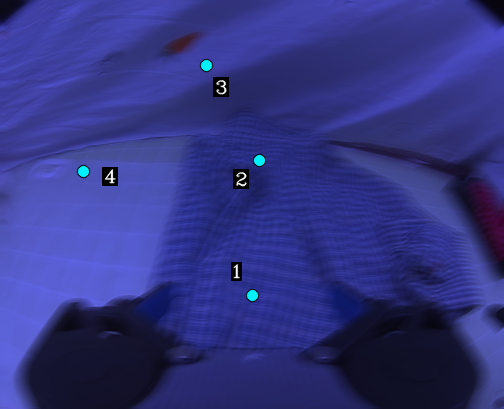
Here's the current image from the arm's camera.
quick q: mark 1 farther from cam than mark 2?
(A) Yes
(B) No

(B)

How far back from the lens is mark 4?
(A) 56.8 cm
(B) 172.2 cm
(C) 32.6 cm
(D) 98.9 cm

(C)

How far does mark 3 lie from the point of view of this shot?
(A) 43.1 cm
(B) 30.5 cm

(B)

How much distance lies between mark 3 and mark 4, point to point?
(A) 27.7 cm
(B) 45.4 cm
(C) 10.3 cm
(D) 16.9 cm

(A)

